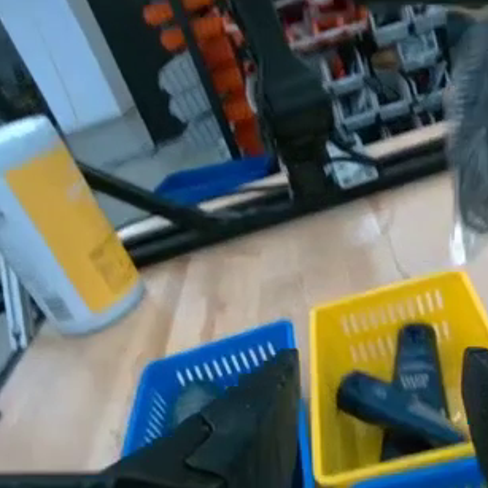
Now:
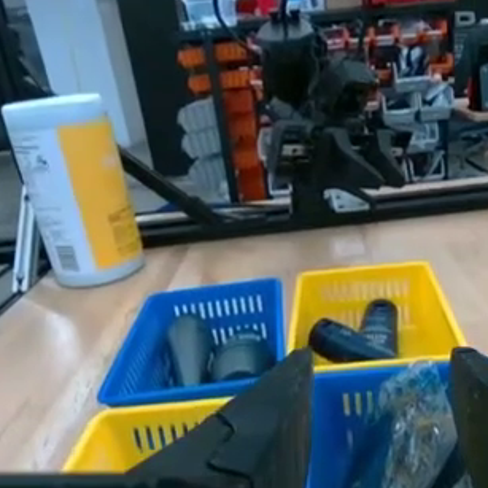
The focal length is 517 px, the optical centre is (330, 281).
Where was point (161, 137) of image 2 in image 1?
[148, 106]
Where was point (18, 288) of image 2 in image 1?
[17, 345]
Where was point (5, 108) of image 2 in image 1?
out of view
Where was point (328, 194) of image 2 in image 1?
[329, 168]
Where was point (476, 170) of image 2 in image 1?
hidden
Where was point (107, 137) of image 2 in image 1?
[64, 164]
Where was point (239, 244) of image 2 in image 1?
[241, 245]
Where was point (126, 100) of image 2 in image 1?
[105, 69]
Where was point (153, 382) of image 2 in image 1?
hidden
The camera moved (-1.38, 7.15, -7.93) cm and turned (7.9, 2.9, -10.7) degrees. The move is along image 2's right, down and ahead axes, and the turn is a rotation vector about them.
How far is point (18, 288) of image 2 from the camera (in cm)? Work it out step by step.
In image 1: (17, 345)
Lens distortion: small
Without the rotation = (17, 345) rotated by (-7.9, -2.9, 10.7) degrees = (-40, 356)
Shift in y = 356 - 288 = 68 px
Pixels from centre = 356 - 281 = 75 px
Depth = (focal length · move down - pixels from centre · move ahead) / shift = (517 · 7.15 - 75 · (-7.93)) / 68 = (3696.55 - (-594.75)) / 68 = 4291.3 / 68 = 63.1 cm
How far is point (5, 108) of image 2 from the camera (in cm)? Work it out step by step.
In image 1: out of view, so can't triangulate
Depth ≈ 54.4 cm
